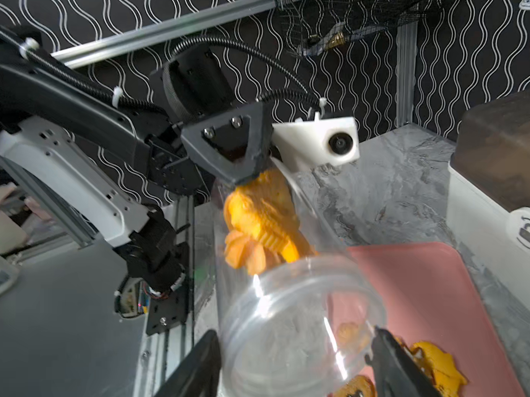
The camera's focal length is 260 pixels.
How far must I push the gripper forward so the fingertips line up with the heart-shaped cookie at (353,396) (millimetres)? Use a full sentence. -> Projected onto the approach axis, the distance from the fingertips to the heart-shaped cookie at (353,396) comes to 118mm.
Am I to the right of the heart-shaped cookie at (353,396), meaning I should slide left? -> Nope.
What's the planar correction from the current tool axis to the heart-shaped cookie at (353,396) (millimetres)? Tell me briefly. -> You'd move 66mm to the right and 252mm down.
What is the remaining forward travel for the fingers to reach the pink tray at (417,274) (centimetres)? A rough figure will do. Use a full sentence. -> Along where the gripper points, the separation between its tips and the pink tray at (417,274) is 27cm.
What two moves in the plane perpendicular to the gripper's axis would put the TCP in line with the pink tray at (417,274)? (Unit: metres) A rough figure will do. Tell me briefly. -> Shift 0.20m to the right and 0.20m down.
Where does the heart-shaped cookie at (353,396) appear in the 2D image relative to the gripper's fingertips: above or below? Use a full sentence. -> In the 2D image, the heart-shaped cookie at (353,396) is below the gripper's fingertips.
